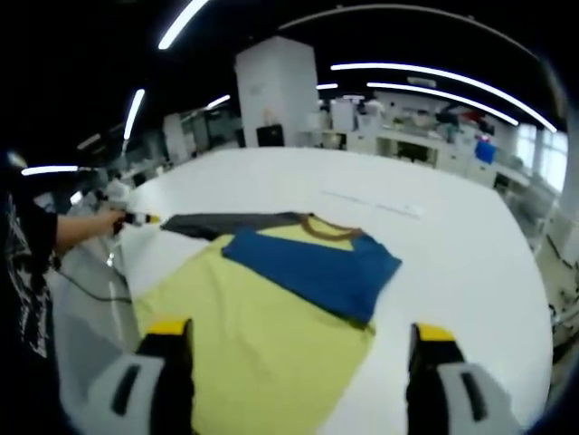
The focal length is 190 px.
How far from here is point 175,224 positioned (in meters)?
0.50

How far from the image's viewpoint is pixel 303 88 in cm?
259.3

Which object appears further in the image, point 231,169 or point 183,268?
point 231,169

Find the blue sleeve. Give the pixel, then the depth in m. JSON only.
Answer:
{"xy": [312, 267], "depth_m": 0.312}

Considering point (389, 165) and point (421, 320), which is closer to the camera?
point (421, 320)

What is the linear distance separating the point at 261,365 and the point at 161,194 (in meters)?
0.95

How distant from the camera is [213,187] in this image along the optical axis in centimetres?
70.0

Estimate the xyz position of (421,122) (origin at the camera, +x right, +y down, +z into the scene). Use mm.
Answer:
(2347, -2103, 2587)

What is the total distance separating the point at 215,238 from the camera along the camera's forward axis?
408 millimetres

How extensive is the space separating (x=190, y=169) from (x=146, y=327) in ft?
3.89

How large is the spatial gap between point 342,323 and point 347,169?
1.942 feet

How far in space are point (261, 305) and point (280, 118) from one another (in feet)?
9.79

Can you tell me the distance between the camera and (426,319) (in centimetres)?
19.7

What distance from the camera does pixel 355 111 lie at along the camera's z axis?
80.48 inches

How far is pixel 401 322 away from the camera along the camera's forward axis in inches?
8.11

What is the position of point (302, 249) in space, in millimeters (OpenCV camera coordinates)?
(11, 28, 347)

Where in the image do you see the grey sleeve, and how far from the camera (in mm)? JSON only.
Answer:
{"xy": [231, 223], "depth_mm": 445}

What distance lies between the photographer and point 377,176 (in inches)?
23.68

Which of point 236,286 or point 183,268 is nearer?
point 236,286
